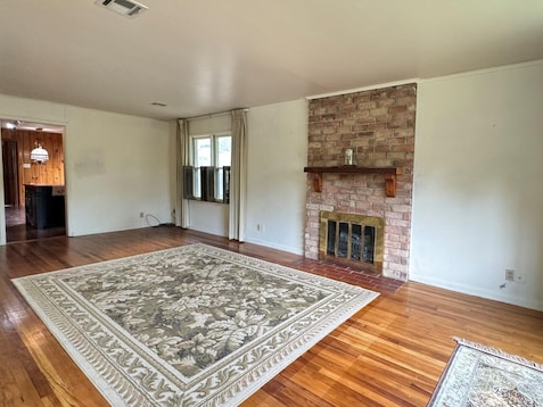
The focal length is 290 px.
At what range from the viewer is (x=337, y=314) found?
275cm

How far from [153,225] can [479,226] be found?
664 centimetres

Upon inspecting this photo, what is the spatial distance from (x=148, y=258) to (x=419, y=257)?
12.5ft

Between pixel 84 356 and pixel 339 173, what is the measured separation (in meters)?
3.22

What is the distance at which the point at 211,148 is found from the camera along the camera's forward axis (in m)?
6.47

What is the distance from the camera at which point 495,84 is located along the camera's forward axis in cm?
285

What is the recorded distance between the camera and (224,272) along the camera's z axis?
13.0 ft

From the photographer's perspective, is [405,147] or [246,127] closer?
[405,147]

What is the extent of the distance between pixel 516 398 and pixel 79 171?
7.09m

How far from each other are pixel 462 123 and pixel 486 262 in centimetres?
159

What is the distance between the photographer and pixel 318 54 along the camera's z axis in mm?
2758

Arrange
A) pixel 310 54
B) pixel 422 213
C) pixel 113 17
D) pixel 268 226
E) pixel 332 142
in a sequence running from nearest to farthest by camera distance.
pixel 113 17, pixel 310 54, pixel 422 213, pixel 332 142, pixel 268 226

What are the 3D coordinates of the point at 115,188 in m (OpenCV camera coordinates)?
(-3.26, -0.35, 6.70)

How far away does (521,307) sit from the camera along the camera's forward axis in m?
2.79

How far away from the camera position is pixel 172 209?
25.1 ft

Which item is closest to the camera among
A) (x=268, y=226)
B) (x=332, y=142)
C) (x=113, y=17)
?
(x=113, y=17)

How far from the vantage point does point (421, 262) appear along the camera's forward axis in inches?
139

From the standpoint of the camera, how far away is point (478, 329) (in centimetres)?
242

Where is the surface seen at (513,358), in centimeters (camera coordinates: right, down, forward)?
(178, 113, 200)

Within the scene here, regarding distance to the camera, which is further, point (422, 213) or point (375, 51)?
point (422, 213)

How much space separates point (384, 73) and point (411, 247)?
7.10 ft

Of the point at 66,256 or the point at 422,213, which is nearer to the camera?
the point at 422,213

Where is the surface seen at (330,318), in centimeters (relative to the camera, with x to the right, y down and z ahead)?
(56, 104, 267)
